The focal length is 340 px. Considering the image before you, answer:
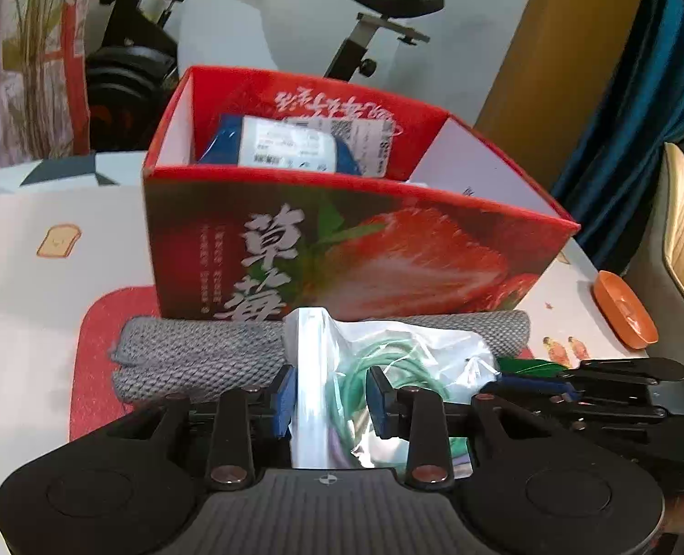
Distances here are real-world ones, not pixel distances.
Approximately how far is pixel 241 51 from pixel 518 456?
38.24 inches

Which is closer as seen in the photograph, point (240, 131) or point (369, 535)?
point (369, 535)

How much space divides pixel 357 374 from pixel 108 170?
14.80 inches

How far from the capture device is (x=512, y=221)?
0.201 meters

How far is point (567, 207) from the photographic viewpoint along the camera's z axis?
0.816m

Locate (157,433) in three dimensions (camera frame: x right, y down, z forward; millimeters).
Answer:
(-44, 37, 66)

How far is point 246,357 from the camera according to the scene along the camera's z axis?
17.3cm

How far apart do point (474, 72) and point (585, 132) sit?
0.356 meters

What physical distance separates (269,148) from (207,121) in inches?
3.25

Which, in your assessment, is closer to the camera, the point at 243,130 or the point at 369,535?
the point at 369,535

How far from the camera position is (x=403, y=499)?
0.166 feet

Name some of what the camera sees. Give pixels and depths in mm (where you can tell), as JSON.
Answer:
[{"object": "clear plastic bag", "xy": [395, 350]}, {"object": "white label sheet", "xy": [368, 140], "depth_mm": 372}, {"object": "counter", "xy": [39, 305], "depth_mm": 182}]

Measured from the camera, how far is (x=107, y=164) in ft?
1.091

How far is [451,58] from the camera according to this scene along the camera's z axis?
0.751 meters

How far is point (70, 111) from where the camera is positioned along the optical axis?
0.452m

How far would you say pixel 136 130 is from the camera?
0.693 meters

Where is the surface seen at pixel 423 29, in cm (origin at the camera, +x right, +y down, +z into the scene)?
(26.5, -78.5, 84.5)

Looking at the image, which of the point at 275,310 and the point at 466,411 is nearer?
the point at 466,411
